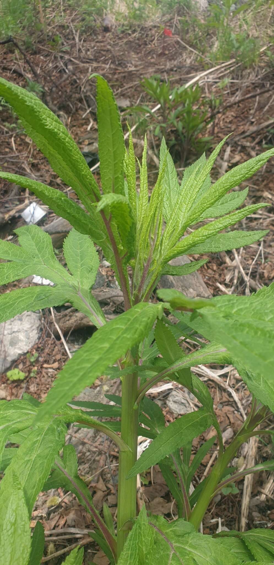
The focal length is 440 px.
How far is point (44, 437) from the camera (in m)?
0.336
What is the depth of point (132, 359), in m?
0.392
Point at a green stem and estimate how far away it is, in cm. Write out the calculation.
Pixel: (127, 459)
Opposite edges: (119, 554), (131, 375)
Span in the image = sqrt((131 - 119)^2 + (554 - 375)^2) = 179 px
True span ≈ 16.2 cm
Distance from the camera = focal length * true span / span in the image = 440 * 16.2 / 179 = 39.8 cm
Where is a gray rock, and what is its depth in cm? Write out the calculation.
Pixel: (185, 281)
Opposite edges: (164, 274), (211, 296)
Span in the image = sqrt((211 - 164)^2 + (296 - 274)^2) = 52 px
True span ≈ 10.1 cm
Distance from the camera = focal length * true span / span in the image = 440 * 10.1 / 52 = 85.5 cm
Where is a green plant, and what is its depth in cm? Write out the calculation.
Pixel: (177, 116)
Opposite edges: (156, 78), (199, 154)
Span in the image = sqrt((199 - 156)^2 + (154 - 78)^2) = 87 px
True span ≈ 24.5 cm
Distance from the camera = focal length * true span / span in the image = 440 * 24.5 / 87 = 123.9 cm
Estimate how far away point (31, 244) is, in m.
0.446
